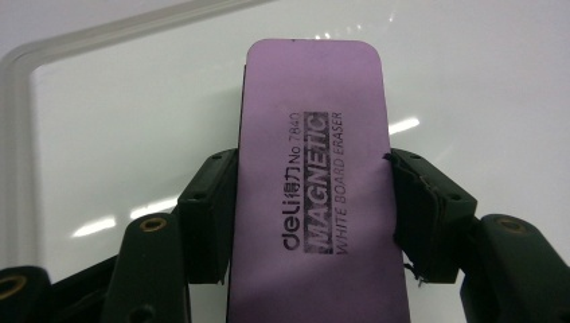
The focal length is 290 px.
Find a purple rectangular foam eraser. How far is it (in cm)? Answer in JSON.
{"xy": [317, 268], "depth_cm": 7.7}
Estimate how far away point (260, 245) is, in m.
0.08
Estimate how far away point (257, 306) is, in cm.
7.4
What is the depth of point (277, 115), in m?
0.09
